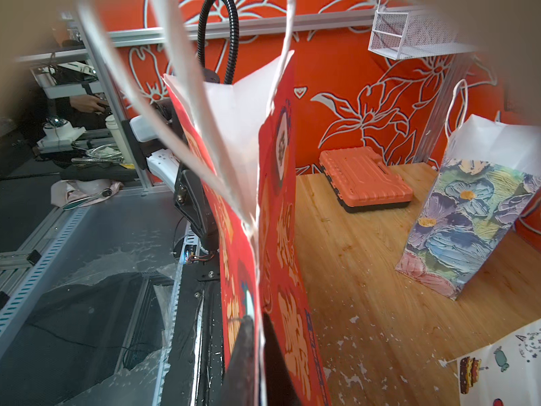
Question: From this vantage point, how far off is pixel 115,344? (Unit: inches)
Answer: 16.2

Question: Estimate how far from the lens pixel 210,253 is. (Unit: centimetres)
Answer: 55.5

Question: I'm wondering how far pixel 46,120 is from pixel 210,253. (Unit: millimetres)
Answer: 1107

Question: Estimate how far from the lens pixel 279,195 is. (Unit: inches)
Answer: 4.6

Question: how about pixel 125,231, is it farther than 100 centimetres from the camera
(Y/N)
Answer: N

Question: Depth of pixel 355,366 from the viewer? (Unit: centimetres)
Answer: 39.5

